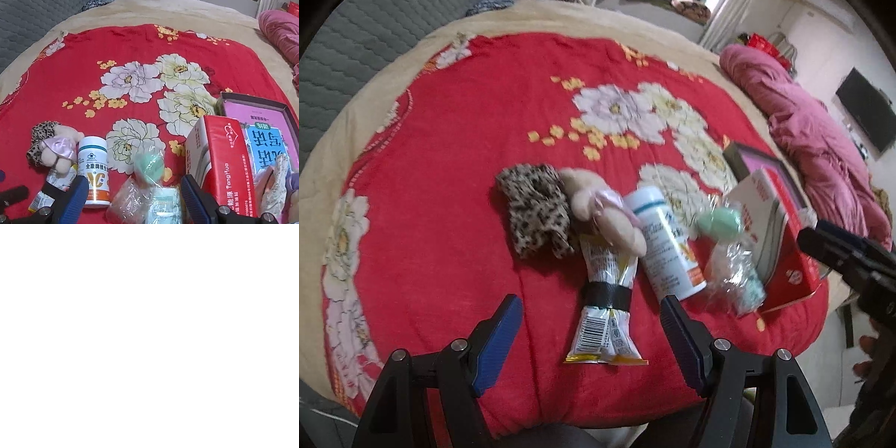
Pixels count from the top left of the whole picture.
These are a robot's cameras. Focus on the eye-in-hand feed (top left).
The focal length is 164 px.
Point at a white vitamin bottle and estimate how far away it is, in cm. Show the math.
Pixel: (95, 175)
Endpoints: (78, 173), (108, 171)
Apparent size = √((108 - 78)² + (173 - 171)²) = 30 px
Physical size ≈ 4.4 cm
Depth = focal length × physical size / apparent size = 164 × 4.4 / 30 = 24.1 cm
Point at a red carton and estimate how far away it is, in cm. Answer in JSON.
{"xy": [230, 161], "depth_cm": 17.4}
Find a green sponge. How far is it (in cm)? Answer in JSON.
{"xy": [149, 165], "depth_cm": 21.0}
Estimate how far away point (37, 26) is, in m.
0.65
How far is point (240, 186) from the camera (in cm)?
15.8
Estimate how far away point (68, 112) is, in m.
0.34
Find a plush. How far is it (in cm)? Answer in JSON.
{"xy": [60, 153], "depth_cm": 22.1}
